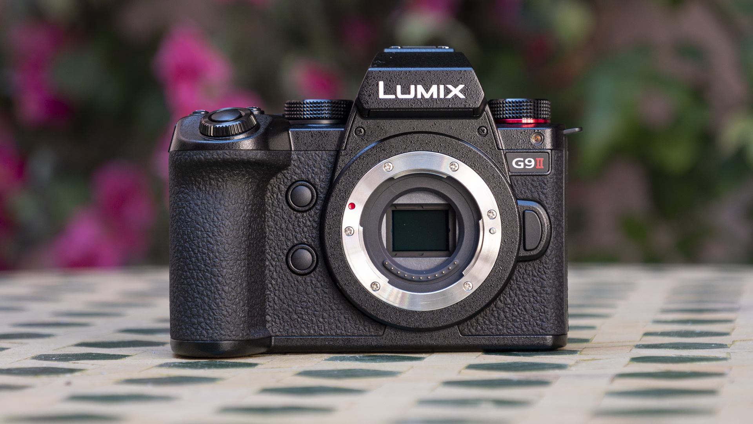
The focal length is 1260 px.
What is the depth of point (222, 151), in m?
0.406
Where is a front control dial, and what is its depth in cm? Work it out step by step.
Position in the image: (226, 122)
Edge pixels: (199, 126), (255, 118)
Size in pixels = sqrt((255 - 199)^2 + (126 - 118)^2) = 57 px
Physical size: about 1.9 cm
Distance from the camera = focal length * physical size / size in pixels = 1260 * 1.9 / 57 = 42.0 cm
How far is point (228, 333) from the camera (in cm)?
41.1
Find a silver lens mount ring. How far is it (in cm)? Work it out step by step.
Position in the image: (376, 275)
Edge pixels: (386, 302), (456, 159)
Size in pixels = sqrt((456 - 386)^2 + (302 - 159)^2) = 159 px
Physical size: about 5.3 cm
Distance from the camera = focal length * physical size / size in pixels = 1260 * 5.3 / 159 = 42.0 cm
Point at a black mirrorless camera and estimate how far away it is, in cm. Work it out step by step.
Position in the image: (371, 218)
Edge pixels: (172, 239), (564, 200)
Size in pixels = sqrt((564 - 172)^2 + (239 - 200)^2) = 394 px
Physical size: about 13.1 cm
Distance from the camera = focal length * physical size / size in pixels = 1260 * 13.1 / 394 = 41.9 cm
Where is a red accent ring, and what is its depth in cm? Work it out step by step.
Position in the image: (523, 121)
Edge pixels: (497, 121), (548, 121)
Size in pixels = 548 - 497 = 51 px
Physical size: about 1.7 cm
Distance from the camera = focal length * physical size / size in pixels = 1260 * 1.7 / 51 = 42.0 cm
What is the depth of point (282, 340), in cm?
42.4
